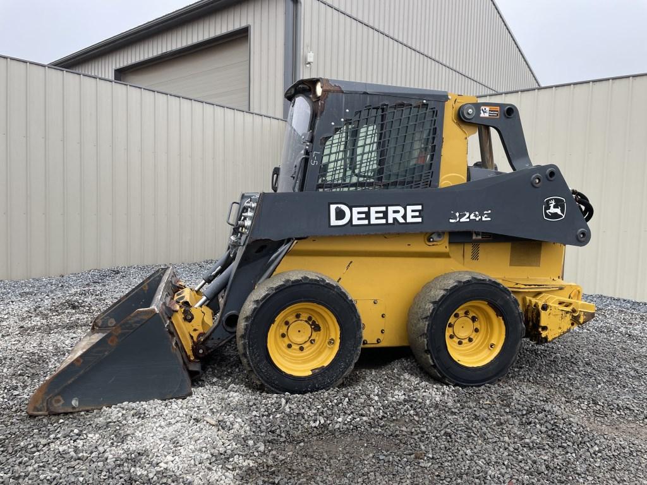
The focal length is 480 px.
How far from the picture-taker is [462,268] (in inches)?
156

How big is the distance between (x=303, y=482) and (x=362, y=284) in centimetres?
164

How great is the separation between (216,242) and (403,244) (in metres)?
7.37

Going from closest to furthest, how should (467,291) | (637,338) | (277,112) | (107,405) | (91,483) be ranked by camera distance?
(91,483) < (107,405) < (467,291) < (637,338) < (277,112)

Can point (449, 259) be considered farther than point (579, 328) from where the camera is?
No

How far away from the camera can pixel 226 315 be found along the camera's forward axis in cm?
365

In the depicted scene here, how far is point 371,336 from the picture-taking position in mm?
3797

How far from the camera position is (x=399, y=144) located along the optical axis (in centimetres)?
373

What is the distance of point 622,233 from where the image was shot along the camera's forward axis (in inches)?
310

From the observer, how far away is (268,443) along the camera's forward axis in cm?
277

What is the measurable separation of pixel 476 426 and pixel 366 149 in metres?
2.08

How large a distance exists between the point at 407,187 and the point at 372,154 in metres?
0.37

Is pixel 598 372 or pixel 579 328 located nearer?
pixel 598 372

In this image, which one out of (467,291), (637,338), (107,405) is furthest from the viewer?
(637,338)

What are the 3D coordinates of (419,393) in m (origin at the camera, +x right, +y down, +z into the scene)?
(0.68, 1.06, 3.40)

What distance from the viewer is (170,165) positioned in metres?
9.57

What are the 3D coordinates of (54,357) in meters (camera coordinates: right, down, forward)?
(-2.30, 0.98, 4.14)

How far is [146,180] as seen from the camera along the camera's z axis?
30.2ft

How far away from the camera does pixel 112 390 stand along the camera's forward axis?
3068 mm

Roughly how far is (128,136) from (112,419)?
716cm

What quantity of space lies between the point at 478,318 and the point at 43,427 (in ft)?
10.0

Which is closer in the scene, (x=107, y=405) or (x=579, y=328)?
(x=107, y=405)

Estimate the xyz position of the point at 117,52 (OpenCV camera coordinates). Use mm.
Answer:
(-6836, -6313, 16016)
